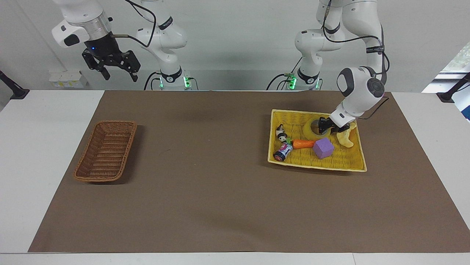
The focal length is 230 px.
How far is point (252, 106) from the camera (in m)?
1.182
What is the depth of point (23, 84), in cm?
196.9
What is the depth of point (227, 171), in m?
0.960
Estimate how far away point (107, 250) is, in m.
0.779
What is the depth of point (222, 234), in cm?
80.4
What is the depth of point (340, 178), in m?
0.944
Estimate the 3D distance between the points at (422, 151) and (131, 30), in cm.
188.7
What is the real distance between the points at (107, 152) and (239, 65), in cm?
124.7
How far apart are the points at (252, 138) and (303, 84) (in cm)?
52.8
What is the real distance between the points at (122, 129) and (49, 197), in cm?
37.8
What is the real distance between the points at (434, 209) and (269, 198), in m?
0.644
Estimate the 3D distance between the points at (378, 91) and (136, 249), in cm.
97.0
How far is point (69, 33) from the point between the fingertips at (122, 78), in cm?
20.4
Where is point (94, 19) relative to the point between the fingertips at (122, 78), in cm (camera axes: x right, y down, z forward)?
3.1, -9.3, -19.1
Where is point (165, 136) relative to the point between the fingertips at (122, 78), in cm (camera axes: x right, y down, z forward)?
3.1, 18.7, 35.0
